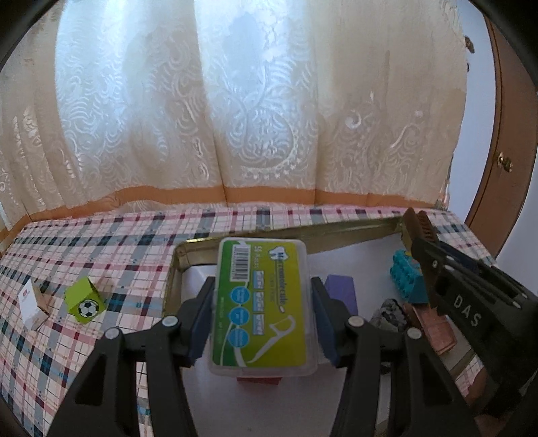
Give me the width of the green label, please. (in cm) Number only. -> 4.2
Compare the green label with the purple block: which one is closer to the camera? -> green label
